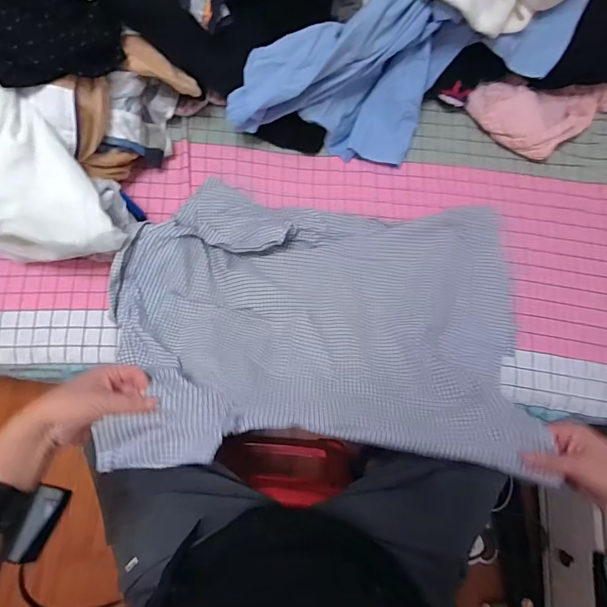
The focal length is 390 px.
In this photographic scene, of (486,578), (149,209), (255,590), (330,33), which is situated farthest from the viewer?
(486,578)

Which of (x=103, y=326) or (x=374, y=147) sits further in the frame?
(x=374, y=147)

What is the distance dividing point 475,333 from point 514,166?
37.2 cm

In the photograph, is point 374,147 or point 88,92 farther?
point 374,147

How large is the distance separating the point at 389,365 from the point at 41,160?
59.1cm

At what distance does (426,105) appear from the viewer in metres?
0.849

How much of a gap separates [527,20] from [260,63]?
17.65 inches

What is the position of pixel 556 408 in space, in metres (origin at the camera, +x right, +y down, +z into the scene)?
(0.430, 0.180, 0.689)

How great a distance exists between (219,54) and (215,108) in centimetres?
9.5

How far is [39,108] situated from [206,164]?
0.290 m

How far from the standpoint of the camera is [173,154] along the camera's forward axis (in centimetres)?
75.8

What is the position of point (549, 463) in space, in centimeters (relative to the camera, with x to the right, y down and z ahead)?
(29.6, 19.4, 48.4)

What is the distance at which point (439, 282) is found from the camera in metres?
0.681

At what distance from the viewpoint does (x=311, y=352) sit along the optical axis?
2.005 ft

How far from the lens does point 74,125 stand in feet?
1.896

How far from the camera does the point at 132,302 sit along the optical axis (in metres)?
0.625

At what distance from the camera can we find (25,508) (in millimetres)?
366

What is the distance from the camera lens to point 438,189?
78.9 centimetres

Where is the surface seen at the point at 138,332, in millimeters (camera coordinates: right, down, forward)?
(-259, 45, 589)

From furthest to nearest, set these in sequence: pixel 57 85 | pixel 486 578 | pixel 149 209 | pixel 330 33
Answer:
pixel 486 578
pixel 149 209
pixel 330 33
pixel 57 85

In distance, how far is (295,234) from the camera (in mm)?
704

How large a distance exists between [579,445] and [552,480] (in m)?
0.052
